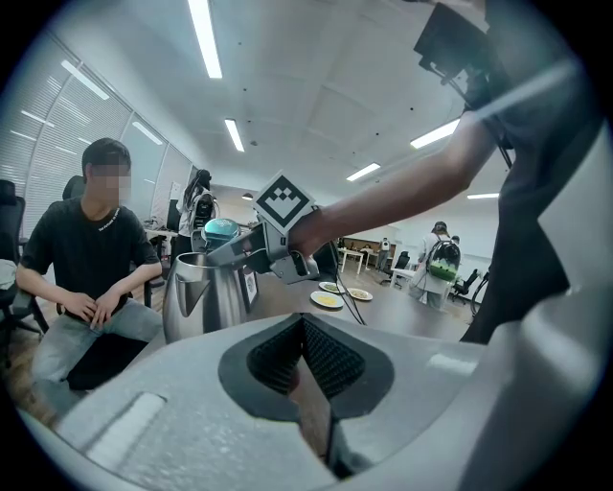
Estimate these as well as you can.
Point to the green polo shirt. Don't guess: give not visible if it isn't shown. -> not visible
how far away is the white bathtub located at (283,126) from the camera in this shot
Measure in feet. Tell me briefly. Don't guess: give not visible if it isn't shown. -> not visible
